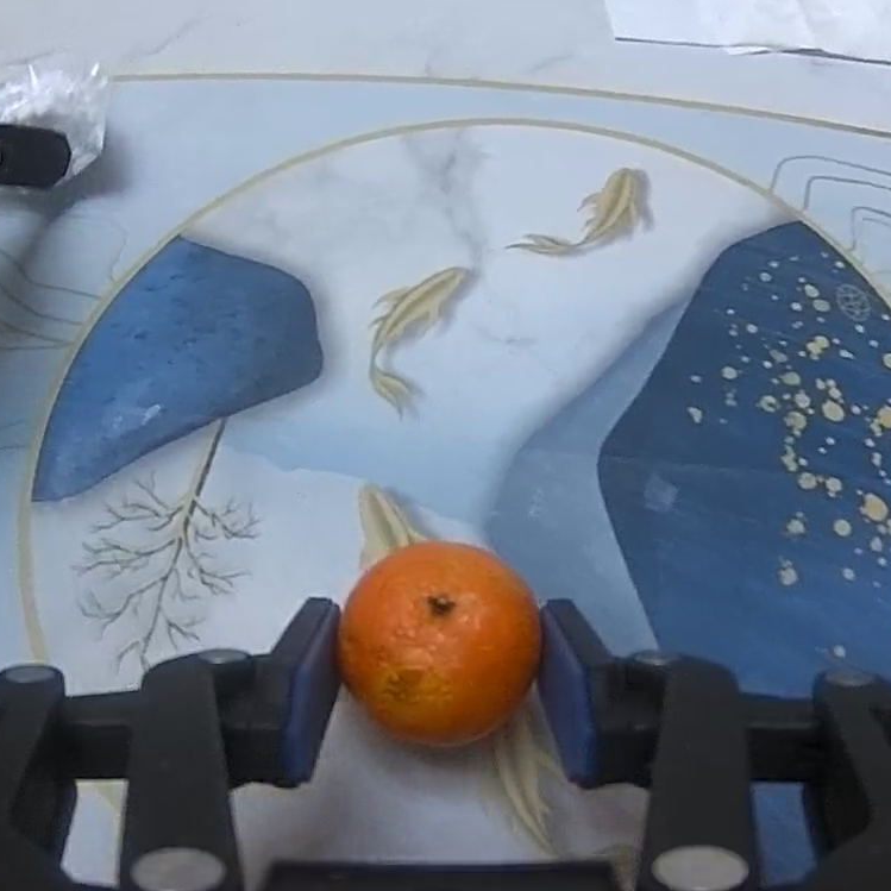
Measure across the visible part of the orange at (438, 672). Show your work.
Physical span ≈ 3.2 cm
Edge pixels: (438, 541), (438, 744)
Span in the image = 744 - 541 = 203 px
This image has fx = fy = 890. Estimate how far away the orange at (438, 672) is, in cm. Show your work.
Depth = focal length * physical span / span in the image = 890 * 3.2 / 203 = 14.0 cm
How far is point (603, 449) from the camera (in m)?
0.217
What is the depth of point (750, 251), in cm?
25.4
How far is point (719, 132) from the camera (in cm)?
28.6
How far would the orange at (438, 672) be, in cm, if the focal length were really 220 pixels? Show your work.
Depth = focal length * physical span / span in the image = 220 * 3.2 / 203 = 3.5 cm
